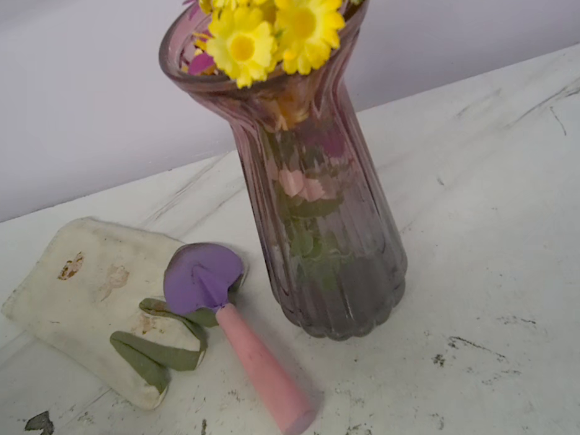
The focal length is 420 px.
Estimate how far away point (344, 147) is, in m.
0.22
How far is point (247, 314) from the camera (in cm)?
35.2
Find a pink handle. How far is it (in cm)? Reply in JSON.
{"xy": [292, 411], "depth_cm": 26.8}
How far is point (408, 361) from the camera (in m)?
0.29
